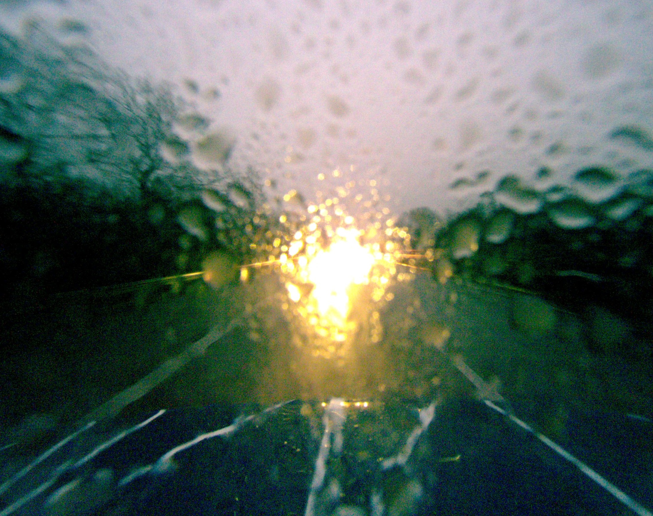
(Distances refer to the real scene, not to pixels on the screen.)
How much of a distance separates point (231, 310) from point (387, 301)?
190 inches

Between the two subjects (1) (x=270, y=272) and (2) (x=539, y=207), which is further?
(2) (x=539, y=207)

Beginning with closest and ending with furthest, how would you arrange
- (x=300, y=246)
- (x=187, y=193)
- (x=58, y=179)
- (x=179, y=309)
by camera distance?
1. (x=179, y=309)
2. (x=58, y=179)
3. (x=187, y=193)
4. (x=300, y=246)

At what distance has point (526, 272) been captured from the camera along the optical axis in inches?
448

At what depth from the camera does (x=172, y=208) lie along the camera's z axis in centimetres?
4681

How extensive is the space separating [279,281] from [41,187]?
2143 cm

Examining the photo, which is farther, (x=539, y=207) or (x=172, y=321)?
(x=539, y=207)

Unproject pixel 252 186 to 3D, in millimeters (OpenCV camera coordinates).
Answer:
(-18660, -18249, 75153)

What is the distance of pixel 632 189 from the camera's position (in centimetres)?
5450

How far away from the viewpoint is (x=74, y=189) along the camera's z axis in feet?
73.2

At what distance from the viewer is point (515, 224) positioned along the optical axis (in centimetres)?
6274

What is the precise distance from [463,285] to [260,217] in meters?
65.8

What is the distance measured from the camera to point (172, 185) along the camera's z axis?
41.5 m

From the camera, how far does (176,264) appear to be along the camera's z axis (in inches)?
761

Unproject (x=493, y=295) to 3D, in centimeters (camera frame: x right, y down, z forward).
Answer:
(545, 123, 934)

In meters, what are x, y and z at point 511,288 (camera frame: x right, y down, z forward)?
(6.59, 1.07, 10.19)

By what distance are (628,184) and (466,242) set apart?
32.0 m

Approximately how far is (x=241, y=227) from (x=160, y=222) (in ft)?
53.2

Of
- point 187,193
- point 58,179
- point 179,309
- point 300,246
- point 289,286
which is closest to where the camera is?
point 179,309

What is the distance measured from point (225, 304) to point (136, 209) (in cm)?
4028

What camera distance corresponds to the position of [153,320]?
7980 mm

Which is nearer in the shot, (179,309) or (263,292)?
(179,309)

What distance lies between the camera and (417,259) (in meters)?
27.4
